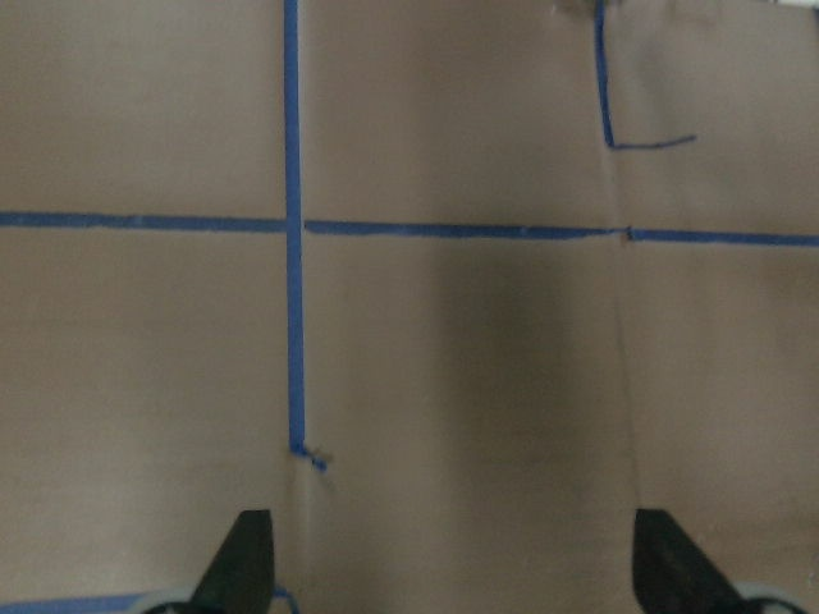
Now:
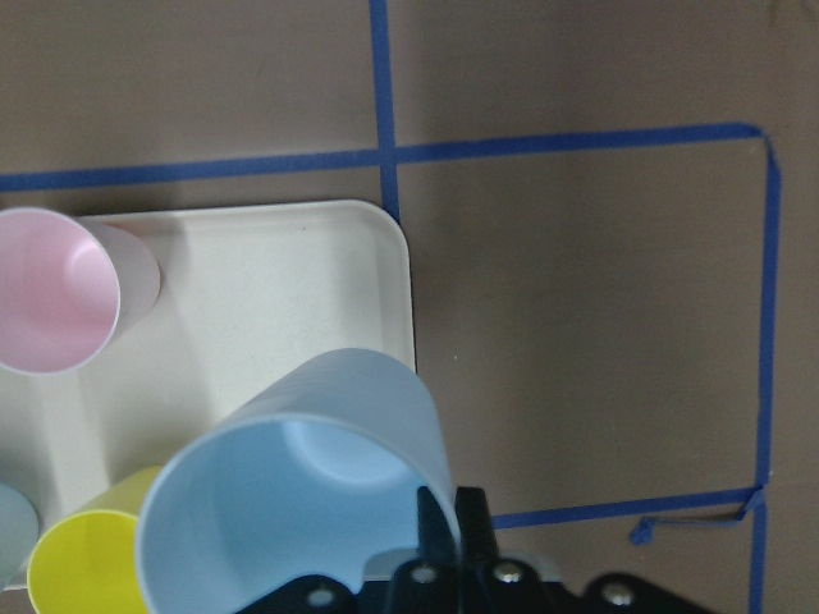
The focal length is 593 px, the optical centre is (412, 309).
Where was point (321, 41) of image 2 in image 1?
out of view
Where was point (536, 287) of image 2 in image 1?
out of view
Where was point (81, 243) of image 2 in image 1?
out of view
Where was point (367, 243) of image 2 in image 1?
out of view
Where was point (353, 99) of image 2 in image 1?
out of view
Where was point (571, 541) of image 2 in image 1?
out of view
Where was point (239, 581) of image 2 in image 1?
out of view
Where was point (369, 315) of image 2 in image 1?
out of view
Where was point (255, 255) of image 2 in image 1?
out of view
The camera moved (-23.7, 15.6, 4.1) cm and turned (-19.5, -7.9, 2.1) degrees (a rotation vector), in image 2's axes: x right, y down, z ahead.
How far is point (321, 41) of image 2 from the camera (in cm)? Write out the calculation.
Match in image 1: out of view, so can't triangulate
Estimated depth ≈ 33.9 cm
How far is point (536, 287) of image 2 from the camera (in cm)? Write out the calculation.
Match in image 1: out of view, so can't triangulate
Estimated depth ≈ 37.1 cm
